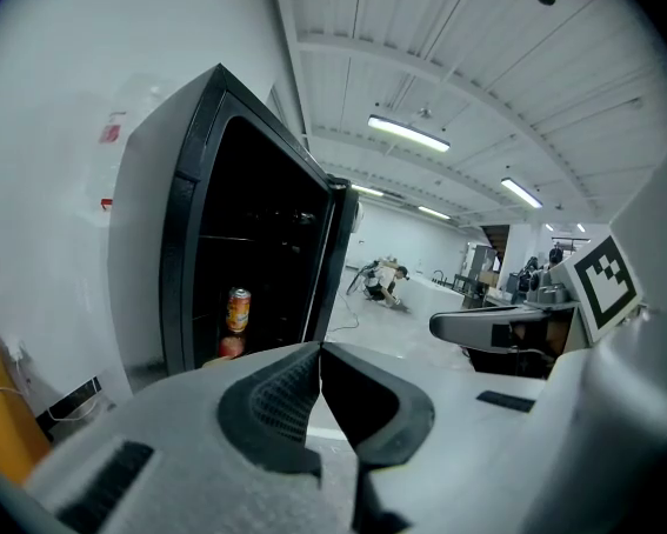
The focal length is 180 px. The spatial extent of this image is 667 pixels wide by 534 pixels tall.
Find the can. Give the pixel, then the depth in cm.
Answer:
(238, 311), 42.7 cm

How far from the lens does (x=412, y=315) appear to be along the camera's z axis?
2.941 metres

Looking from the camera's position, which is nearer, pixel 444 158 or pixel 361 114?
pixel 361 114

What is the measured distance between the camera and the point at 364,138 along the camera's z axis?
2954mm

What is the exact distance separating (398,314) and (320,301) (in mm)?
2692

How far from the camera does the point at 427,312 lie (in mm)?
2777

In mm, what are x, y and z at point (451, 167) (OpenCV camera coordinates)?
(2396, -1946, 2951)

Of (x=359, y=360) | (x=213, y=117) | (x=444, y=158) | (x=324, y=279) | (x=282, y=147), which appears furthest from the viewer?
(x=444, y=158)

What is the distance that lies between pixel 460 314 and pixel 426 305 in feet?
10.065

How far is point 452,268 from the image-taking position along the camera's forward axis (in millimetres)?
4778

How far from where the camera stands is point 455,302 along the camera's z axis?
8.885 ft

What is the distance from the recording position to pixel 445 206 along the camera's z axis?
4509 millimetres

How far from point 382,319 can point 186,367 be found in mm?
2595

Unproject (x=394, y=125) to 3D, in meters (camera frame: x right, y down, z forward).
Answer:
(0.838, -1.832, 1.888)

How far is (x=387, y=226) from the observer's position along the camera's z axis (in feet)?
15.284

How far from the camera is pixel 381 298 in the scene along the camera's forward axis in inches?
125.14

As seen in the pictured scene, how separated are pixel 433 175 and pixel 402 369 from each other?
14.692ft

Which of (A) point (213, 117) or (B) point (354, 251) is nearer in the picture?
(A) point (213, 117)
